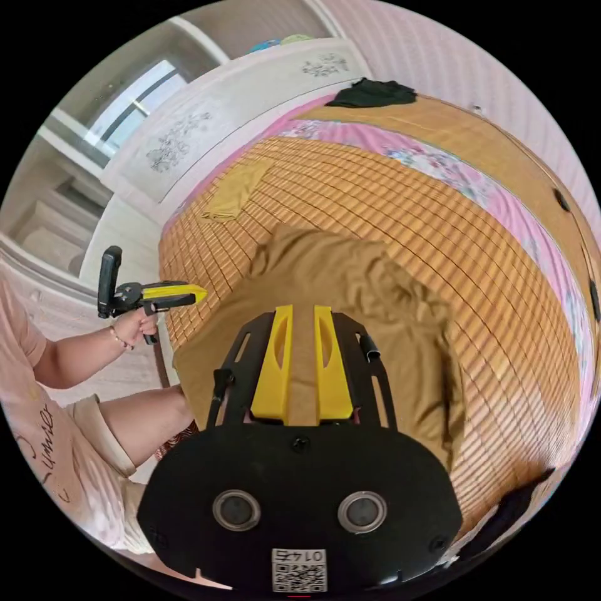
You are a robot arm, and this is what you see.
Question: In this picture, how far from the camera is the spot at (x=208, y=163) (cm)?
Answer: 69.4 cm

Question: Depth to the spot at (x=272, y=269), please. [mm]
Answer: 362 mm

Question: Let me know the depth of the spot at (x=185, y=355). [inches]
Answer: 15.3 in

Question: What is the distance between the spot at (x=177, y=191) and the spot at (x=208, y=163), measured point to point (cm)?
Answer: 24.1 cm

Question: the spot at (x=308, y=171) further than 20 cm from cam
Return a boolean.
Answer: True

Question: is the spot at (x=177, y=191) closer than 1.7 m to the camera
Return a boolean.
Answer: True

